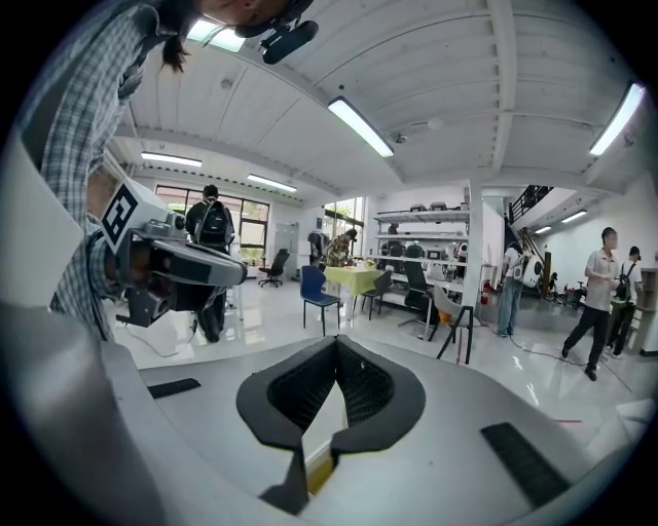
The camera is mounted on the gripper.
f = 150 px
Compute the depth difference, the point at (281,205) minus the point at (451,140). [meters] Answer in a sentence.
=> The depth gap between the point at (451,140) and the farther point at (281,205) is 3.38 m.
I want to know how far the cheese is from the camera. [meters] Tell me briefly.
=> This photo doesn't show any cheese.
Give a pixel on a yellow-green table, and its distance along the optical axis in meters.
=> (356,277), 2.16 m
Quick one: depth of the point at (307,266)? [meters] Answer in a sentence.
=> The distance from the camera to the point at (307,266) is 2.01 m.
